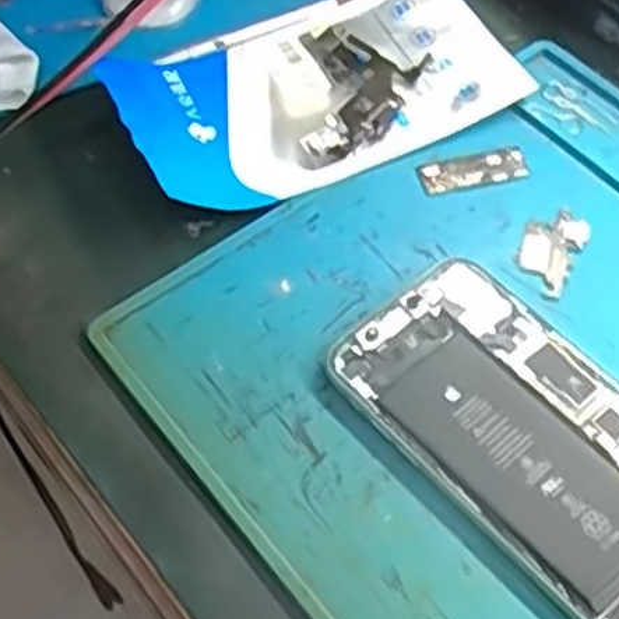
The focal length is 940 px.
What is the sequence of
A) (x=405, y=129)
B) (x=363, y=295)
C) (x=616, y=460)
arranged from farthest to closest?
(x=405, y=129)
(x=363, y=295)
(x=616, y=460)

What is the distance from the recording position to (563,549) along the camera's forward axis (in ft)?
0.986

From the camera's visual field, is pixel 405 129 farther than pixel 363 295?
Yes

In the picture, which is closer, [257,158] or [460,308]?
[460,308]

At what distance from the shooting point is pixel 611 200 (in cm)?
38.4

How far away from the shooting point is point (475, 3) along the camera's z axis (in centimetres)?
44.5

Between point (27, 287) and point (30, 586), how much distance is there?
3.060 ft

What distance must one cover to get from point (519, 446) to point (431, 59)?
18.2 cm

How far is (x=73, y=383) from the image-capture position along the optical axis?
33.3 cm

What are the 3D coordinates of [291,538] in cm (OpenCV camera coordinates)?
(-0.6, 7.5, 30.5)

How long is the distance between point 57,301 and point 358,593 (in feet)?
0.503

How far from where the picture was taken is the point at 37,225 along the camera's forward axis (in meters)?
0.368

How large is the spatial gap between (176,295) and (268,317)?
3.7 cm

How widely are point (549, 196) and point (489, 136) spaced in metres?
0.037

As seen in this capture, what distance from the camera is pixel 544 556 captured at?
300mm

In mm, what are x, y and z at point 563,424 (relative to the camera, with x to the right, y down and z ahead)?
(86, 39, 324)

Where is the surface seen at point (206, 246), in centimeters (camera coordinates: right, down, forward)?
(-4.0, -2.5, 36.7)

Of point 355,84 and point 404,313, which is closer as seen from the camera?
point 404,313

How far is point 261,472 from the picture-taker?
0.314m

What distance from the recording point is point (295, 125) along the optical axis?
0.396 m

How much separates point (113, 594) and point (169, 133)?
1.881 feet

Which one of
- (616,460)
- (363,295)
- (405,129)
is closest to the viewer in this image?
(616,460)

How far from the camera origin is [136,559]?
1.418 feet
